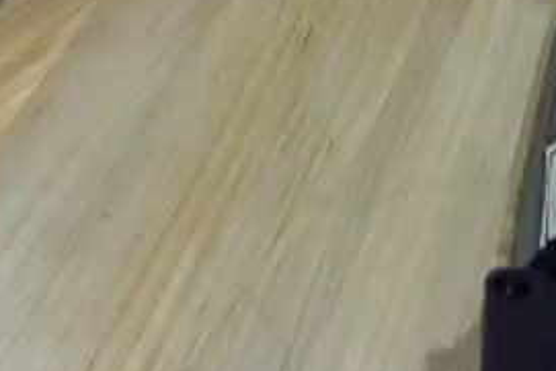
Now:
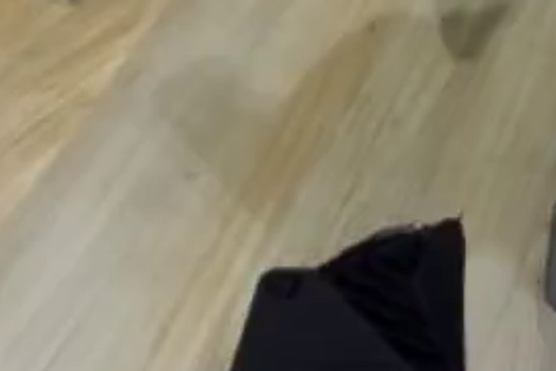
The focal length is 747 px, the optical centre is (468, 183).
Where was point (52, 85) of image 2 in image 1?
out of view
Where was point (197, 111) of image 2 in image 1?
[113, 144]
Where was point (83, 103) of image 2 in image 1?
out of view
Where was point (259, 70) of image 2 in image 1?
[181, 96]
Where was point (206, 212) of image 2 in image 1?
[124, 254]
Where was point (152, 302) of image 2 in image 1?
[64, 359]
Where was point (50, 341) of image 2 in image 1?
out of view
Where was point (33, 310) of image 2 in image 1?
out of view
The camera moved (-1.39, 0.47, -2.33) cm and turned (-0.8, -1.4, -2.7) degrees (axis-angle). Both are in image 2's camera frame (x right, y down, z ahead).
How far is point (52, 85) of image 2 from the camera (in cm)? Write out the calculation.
Same point in image 1: out of view, so can't triangulate
Estimated depth ≈ 29.9 cm
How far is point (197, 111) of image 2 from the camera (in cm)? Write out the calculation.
Same point in image 1: (113, 144)
Lens distortion: small
With the camera's turn undone = (113, 144) rotated by (0.8, 1.4, 2.7) degrees = (137, 118)
Disparity in x = 137 − 197 = -60 px
Pixels from centre = 137 − 468 = -331 px
Depth = (focal length × move right − pixels from centre × move ahead) / disparity = (747 × (-1.39) − (-331) × (-2.33)) / (-60) = (-1038.33 − 771.23) / (-60) = -1809.56 / (-60) = 30.2 cm
